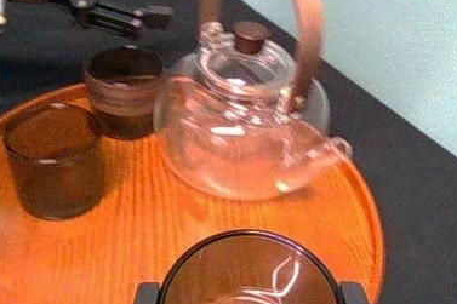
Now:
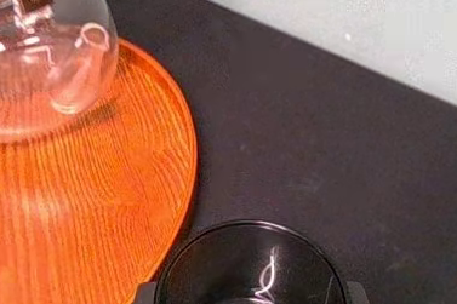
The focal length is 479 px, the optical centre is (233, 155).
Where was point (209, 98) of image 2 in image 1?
[383, 199]
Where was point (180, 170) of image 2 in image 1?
[360, 258]
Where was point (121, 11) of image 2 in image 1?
hidden
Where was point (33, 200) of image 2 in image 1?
hidden
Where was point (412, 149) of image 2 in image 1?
out of view
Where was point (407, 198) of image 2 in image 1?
out of view
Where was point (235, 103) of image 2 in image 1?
[405, 209]
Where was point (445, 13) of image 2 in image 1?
out of view
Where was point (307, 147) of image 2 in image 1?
out of view
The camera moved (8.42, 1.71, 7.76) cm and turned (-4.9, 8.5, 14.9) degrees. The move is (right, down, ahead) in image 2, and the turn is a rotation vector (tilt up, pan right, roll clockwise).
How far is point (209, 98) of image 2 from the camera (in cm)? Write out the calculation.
Match in image 1: (383, 199)
Lens distortion: small
Without the rotation = (383, 199) rotated by (4.9, -8.5, -14.9) degrees = (309, 128)
Parallax in x = 309 - 209 = 100 px
Pixels from centre = 309 - 233 = 76 px
Depth = (focal length * move right - pixels from centre * move ahead) / parallax = (479 * 8.42 - 76 * 7.76) / 100 = (4033.18 - 589.76) / 100 = 3443.42 / 100 = 34.4 cm
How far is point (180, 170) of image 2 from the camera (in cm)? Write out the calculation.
Match in image 1: (360, 258)
Lens distortion: small
Without the rotation = (360, 258) rotated by (4.9, -8.5, -14.9) degrees = (302, 188)
Parallax in x = 302 - 180 = 122 px
Pixels from centre = 302 - 233 = 69 px
Depth = (focal length * move right - pixels from centre * move ahead) / parallax = (479 * 8.42 - 69 * 7.76) / 122 = (4033.18 - 535.44) / 122 = 3497.74 / 122 = 28.7 cm
